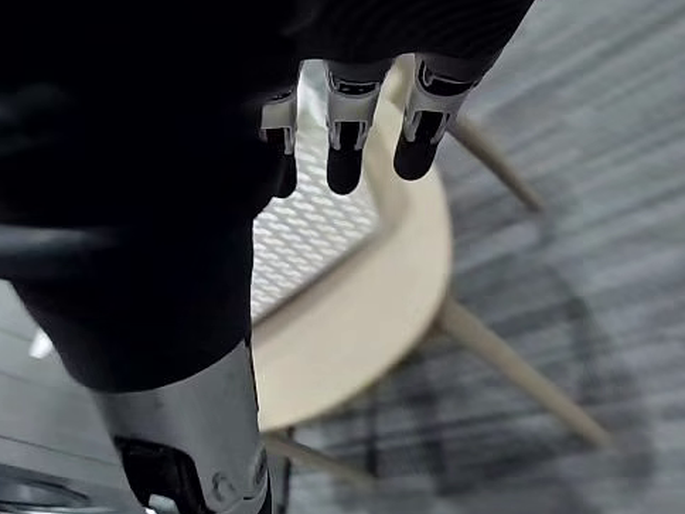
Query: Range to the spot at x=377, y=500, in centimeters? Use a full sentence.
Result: The spot at x=377, y=500 lies at roughly 71.3 centimeters from the camera.
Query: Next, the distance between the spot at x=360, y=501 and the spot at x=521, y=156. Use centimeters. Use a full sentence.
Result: The segment joining the spot at x=360, y=501 and the spot at x=521, y=156 has a length of 72.5 centimeters.
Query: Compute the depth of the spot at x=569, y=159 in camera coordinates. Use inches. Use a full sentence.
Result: In this image, the depth of the spot at x=569, y=159 is roughly 32.6 inches.
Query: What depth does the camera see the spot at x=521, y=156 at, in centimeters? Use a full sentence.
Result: Relative to the camera, the spot at x=521, y=156 sits at a depth of 90.4 centimeters.
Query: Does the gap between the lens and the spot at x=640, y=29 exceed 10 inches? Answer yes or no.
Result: yes
